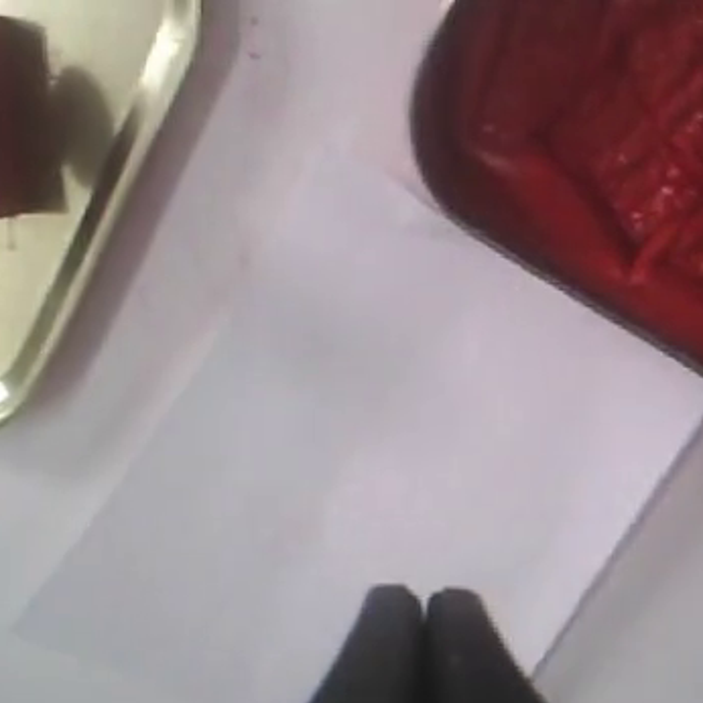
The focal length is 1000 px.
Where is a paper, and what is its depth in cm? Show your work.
Location: (409, 415)
Edge pixels: (184, 392), (558, 633)
Size in pixels = √((558 - 184)² + (633 - 392)²) = 445 px
Physical size ≈ 10.7 cm
Distance from the camera = focal length · physical size / size in pixels = 1000 · 10.7 / 445 = 24.0 cm
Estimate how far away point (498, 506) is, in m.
0.23
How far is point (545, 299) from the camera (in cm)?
22.1
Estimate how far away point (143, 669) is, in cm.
25.8
